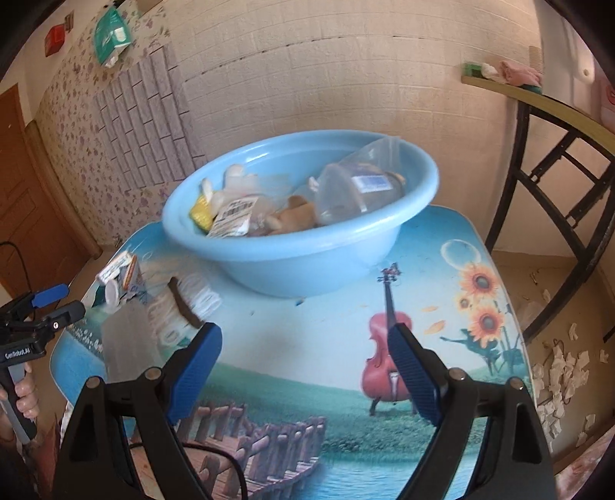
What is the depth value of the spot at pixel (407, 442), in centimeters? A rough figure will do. Approx. 10 cm
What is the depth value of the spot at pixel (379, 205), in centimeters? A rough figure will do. Approx. 13 cm
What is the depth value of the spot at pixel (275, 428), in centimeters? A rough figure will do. Approx. 13 cm
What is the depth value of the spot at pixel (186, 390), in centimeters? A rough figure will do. Approx. 7 cm
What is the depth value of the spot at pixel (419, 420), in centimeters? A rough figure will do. Approx. 11 cm
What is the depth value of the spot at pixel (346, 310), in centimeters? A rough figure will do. Approx. 19 cm
